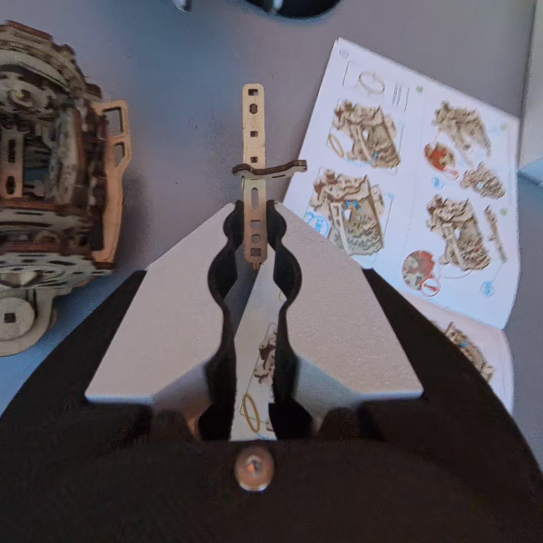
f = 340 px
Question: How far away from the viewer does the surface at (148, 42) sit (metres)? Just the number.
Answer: 0.18

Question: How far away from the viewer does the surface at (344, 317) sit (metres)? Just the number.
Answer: 0.08

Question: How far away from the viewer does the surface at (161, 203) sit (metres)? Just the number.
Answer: 0.17

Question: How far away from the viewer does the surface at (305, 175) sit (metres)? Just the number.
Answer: 0.18

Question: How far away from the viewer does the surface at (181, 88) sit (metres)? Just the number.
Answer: 0.18

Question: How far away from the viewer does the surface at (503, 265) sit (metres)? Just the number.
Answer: 0.20

